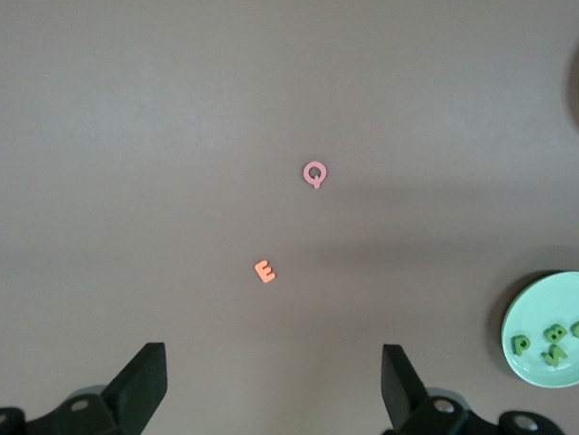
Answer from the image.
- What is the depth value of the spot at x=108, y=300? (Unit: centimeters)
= 57.3
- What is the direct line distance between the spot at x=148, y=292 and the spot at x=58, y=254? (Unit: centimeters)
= 14.5
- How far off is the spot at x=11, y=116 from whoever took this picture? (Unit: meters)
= 0.523
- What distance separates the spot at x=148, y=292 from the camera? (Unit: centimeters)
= 57.2
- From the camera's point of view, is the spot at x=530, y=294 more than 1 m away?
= No
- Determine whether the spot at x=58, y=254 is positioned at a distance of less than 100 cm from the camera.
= Yes
